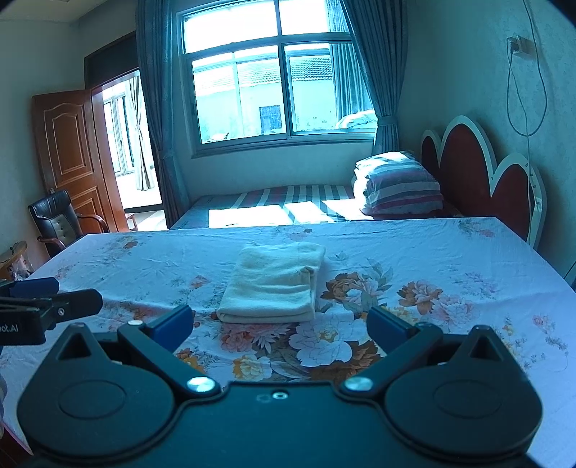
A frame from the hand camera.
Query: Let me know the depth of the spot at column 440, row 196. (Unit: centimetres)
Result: 139.3
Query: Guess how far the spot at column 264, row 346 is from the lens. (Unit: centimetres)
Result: 44.4
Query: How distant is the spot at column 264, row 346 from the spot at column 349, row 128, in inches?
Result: 83.1
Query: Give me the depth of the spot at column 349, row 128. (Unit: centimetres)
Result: 208.9
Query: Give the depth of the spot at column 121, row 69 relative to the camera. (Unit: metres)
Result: 1.766
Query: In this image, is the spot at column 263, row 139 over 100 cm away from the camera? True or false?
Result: True
